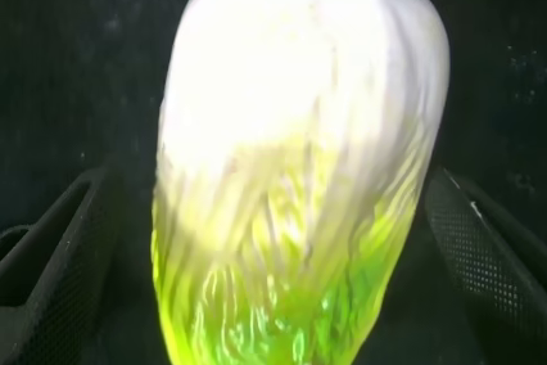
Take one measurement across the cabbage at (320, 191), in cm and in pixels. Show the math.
Physical size ≈ 7.5 cm
Endpoints: (157, 161), (416, 210)
Size in the image = √((416 - 157)² + (210 - 161)²) = 264 px
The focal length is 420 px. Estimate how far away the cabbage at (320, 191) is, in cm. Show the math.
Depth = focal length · physical size / size in the image = 420 · 7.5 / 264 = 11.9 cm
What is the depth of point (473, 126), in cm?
15.8
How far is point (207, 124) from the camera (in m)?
0.109
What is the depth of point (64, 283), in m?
0.086
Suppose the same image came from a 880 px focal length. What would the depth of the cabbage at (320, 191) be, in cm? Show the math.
Depth = focal length · physical size / size in the image = 880 · 7.5 / 264 = 25.0 cm
